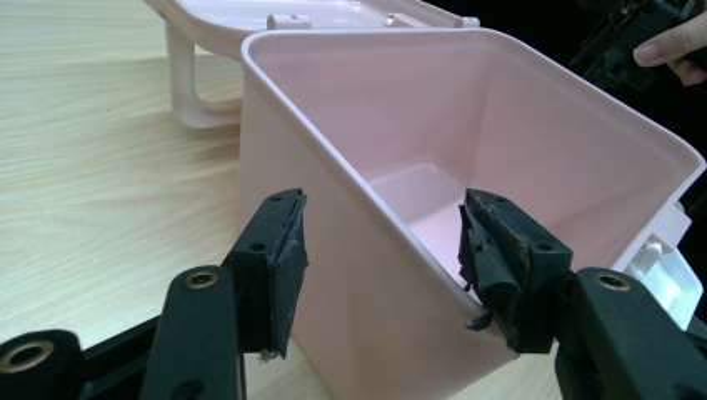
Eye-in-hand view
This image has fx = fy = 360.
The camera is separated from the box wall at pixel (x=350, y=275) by 12.0 centimeters.
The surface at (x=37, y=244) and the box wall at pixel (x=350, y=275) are 18.5 centimeters apart.
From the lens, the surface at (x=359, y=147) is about 27.0 centimeters away.
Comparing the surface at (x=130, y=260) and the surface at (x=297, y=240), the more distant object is the surface at (x=130, y=260).
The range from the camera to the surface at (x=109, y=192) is 22.9 centimeters.
